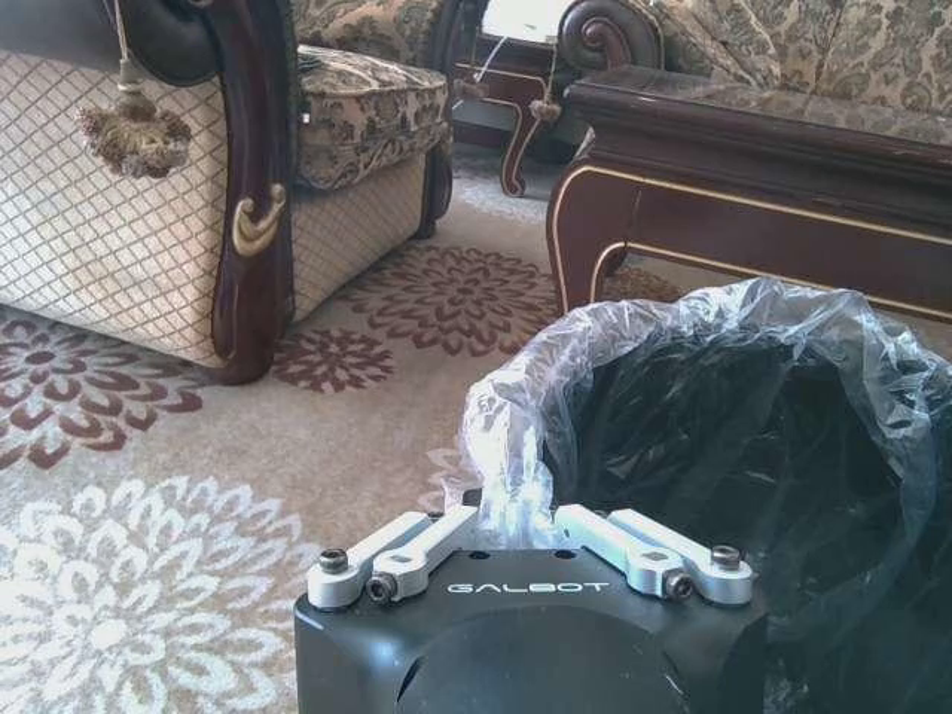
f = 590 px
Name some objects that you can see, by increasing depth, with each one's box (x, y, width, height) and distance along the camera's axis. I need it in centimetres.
- beige tassel: [77, 0, 115, 178], 56.6 cm
- dark wooden coffee table: [547, 65, 405, 256], 75.0 cm
- patterned sofa: [0, 0, 469, 382], 88.0 cm
- beige tassel: [454, 76, 34, 24], 181.6 cm
- wooden side table: [457, 0, 117, 196], 185.7 cm
- beige tassel: [530, 45, 32, 78], 185.8 cm
- patterned sofa: [561, 0, 391, 116], 195.2 cm

